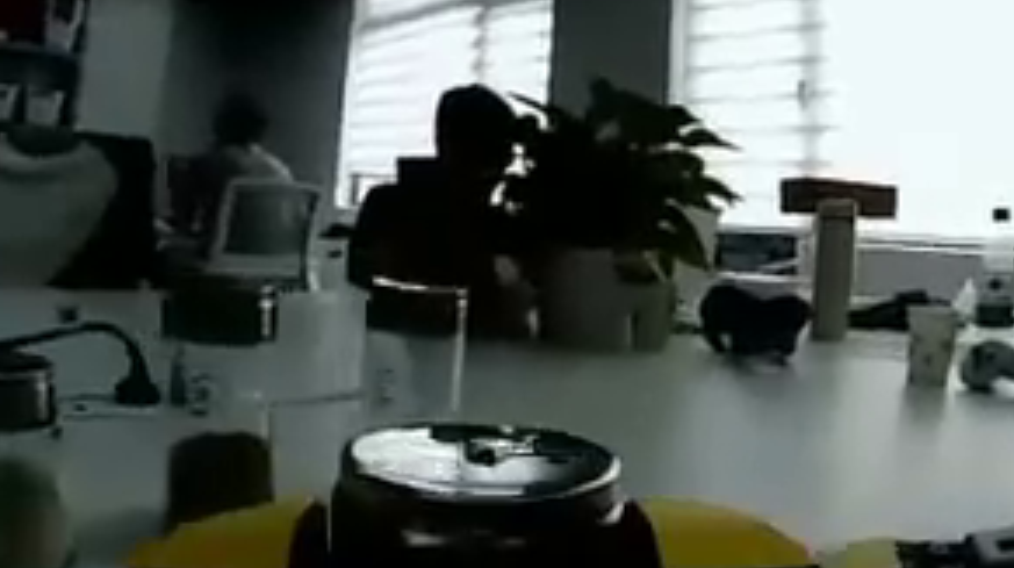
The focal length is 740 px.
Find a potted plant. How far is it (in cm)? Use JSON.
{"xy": [608, 189], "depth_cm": 97.9}
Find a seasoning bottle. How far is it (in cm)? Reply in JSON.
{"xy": [5, 388], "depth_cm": 22.1}
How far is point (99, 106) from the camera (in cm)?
450.0
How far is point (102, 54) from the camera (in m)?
4.545
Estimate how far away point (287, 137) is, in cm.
487.4
